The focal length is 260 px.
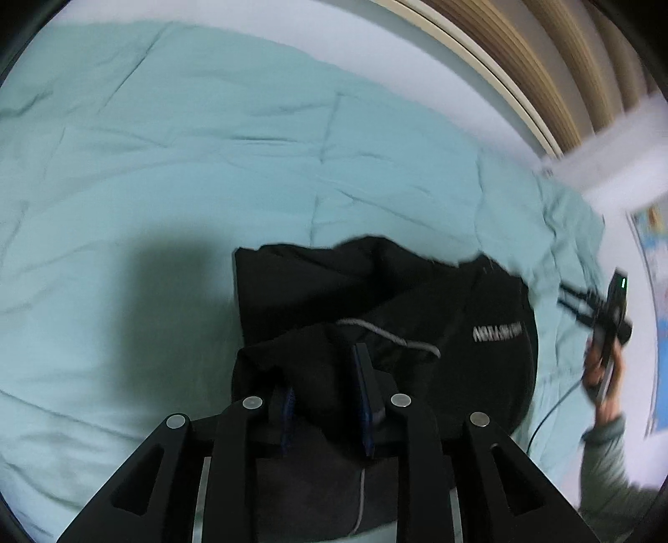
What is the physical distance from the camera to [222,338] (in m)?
0.249

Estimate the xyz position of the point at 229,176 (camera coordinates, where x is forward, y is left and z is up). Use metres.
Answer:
(0.290, 0.129, 0.134)

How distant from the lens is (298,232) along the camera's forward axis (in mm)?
322

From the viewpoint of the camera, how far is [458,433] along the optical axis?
65mm

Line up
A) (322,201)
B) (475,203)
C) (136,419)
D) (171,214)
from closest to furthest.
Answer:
(136,419) → (171,214) → (322,201) → (475,203)

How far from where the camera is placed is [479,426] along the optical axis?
6.2 centimetres

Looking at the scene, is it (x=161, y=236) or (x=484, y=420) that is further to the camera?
(x=161, y=236)

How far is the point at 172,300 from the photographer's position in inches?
9.04

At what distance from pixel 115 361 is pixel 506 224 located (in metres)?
0.795

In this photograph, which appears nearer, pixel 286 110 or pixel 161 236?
pixel 161 236

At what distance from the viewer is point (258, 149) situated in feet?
1.031

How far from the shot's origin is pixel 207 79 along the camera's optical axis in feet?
0.906

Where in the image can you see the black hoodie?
(417,300)

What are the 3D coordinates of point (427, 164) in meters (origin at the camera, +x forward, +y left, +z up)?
(0.462, -0.195, 0.237)

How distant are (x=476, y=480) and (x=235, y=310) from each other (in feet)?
0.854

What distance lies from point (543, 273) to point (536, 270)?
0.110 feet

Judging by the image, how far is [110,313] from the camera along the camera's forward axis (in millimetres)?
194

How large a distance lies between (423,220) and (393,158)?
0.412ft
